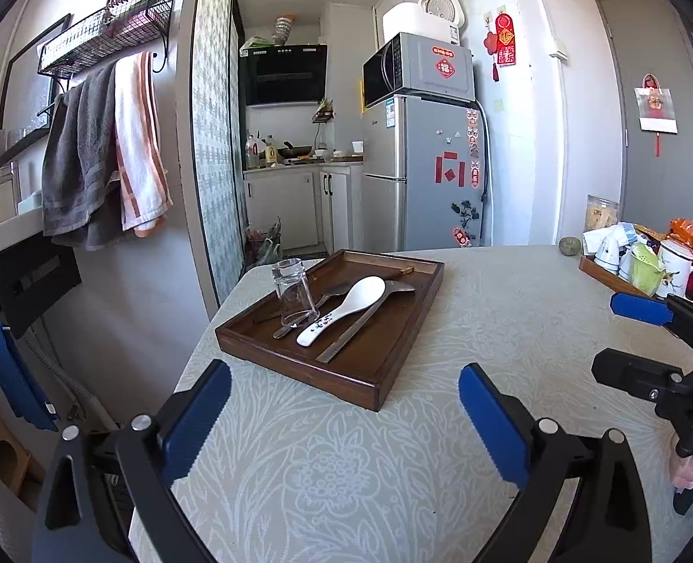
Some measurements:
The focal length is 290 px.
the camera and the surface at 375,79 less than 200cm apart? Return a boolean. true
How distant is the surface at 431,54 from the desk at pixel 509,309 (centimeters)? 95.8
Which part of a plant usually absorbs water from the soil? The roots usually absorb water from the soil.
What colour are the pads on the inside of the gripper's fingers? The pads are blue.
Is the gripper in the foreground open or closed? Open
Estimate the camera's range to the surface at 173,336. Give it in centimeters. 71.2
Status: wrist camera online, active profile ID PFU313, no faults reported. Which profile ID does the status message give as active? The active profile ID is PFU313.
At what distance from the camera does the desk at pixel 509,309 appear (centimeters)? 33.5
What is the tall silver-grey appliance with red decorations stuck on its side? A refrigerator
